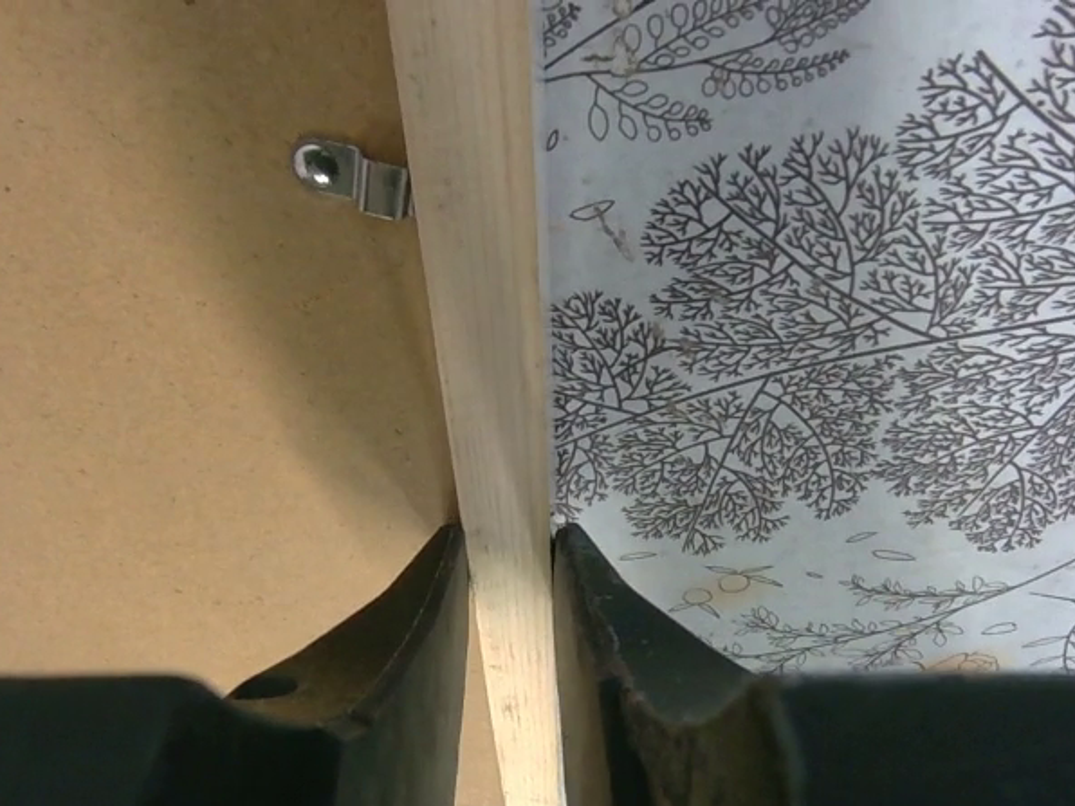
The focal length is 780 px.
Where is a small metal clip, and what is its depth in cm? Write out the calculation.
Position in the image: (339, 172)
Edge pixels: (292, 151), (410, 201)
Size in pixels = √((410 − 292)² + (201 − 151)²) = 128 px
Real size ≈ 1.7 cm
Depth = focal length × real size / size in pixels = 780 × 1.7 / 128 = 10.4 cm
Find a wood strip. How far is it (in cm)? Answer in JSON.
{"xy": [460, 44], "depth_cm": 9.4}
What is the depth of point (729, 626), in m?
0.183
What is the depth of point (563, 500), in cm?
15.8
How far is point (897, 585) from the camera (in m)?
0.168
